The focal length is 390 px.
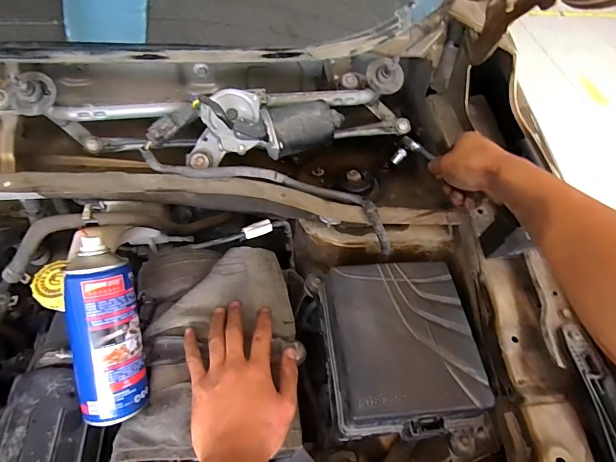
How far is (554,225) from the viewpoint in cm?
34.0

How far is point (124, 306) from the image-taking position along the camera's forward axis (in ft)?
1.274

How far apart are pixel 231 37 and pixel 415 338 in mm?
438

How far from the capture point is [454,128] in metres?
0.591

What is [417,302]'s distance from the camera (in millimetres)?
469

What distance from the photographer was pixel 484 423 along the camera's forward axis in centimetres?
45.7

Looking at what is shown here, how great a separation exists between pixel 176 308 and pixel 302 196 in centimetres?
20.5

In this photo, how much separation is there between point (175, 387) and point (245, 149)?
290mm

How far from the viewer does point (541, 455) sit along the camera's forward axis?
363mm

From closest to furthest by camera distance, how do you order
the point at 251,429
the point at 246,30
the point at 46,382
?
the point at 251,429 → the point at 46,382 → the point at 246,30

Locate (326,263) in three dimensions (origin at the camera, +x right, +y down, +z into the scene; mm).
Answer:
(28, 49, 578)

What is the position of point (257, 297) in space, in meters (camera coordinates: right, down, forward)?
(-0.065, 0.085, 0.493)

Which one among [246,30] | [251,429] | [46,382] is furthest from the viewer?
[246,30]

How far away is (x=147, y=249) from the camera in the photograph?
0.644 m

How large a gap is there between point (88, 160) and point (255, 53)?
28.5cm

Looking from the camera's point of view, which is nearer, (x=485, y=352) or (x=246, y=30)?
(x=485, y=352)

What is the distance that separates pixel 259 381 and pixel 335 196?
0.812 feet

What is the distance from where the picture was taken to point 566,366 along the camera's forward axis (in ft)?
1.299

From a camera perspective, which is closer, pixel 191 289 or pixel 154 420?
pixel 154 420

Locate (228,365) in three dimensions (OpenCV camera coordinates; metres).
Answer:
(-0.083, 0.142, 0.403)

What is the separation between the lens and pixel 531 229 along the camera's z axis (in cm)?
37.7

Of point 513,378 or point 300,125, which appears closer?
point 513,378

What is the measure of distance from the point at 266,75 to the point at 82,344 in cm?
47.1
